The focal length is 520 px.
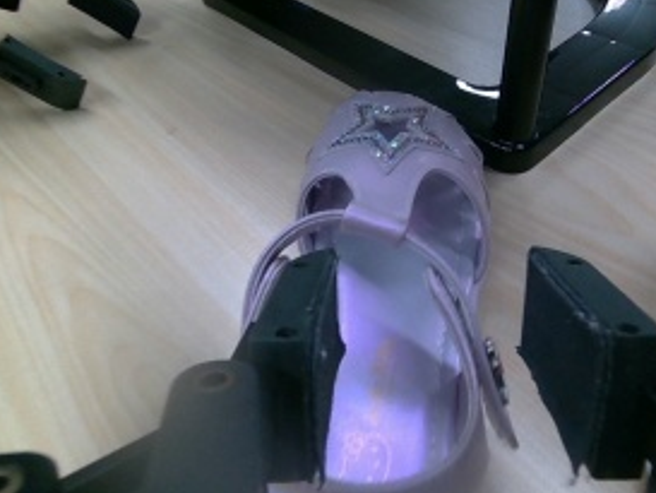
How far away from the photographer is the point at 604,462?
0.238 ft

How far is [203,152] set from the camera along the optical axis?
0.264 metres

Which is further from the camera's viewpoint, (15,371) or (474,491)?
(15,371)

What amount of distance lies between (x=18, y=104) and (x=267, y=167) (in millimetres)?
167

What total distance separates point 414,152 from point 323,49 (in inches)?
5.92

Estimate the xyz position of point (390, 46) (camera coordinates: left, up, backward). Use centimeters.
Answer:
(-3.4, 10.6, -27.8)

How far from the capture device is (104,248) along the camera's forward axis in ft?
0.759

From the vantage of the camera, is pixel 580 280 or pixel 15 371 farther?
pixel 15 371

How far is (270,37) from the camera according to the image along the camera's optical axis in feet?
1.051

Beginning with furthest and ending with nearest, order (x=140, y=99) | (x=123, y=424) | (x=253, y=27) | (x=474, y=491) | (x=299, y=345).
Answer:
1. (x=253, y=27)
2. (x=140, y=99)
3. (x=123, y=424)
4. (x=474, y=491)
5. (x=299, y=345)

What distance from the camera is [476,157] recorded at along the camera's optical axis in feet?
0.644

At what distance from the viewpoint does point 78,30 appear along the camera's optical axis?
14.47 inches

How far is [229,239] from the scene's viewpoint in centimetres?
22.4

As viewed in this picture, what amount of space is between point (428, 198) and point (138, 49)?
250 millimetres

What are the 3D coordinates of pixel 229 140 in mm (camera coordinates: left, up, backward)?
(48, 52, -267)

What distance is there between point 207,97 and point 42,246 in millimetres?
115

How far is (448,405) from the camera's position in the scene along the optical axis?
0.487ft

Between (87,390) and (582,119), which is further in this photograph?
(582,119)

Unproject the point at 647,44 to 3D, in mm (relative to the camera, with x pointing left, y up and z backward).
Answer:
(-161, 102, -249)

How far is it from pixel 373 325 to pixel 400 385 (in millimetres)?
20

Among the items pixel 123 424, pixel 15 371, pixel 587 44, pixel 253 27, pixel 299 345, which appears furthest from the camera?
pixel 253 27

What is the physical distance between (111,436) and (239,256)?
79 millimetres

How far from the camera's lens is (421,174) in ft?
0.517
